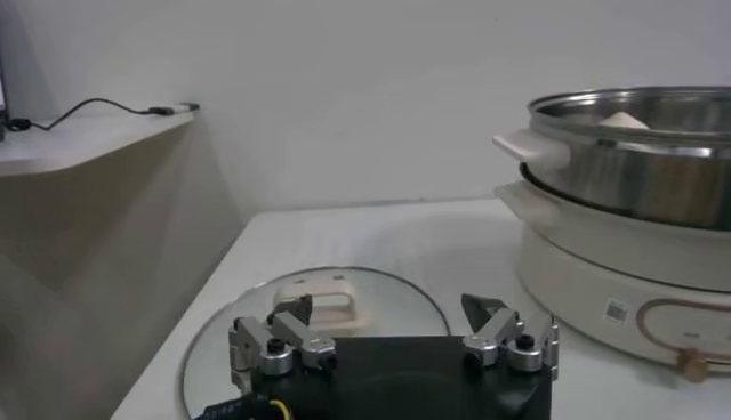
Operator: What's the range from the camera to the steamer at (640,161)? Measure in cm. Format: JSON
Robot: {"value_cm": 28.7}
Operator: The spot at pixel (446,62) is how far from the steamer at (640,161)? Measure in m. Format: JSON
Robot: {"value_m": 0.441}
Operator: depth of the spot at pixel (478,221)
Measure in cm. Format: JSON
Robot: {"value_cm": 65.9}
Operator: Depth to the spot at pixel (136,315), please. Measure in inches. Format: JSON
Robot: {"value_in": 34.7}
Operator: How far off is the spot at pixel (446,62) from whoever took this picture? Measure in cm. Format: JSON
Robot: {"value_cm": 65.9}
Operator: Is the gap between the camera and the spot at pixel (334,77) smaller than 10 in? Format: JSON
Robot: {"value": false}
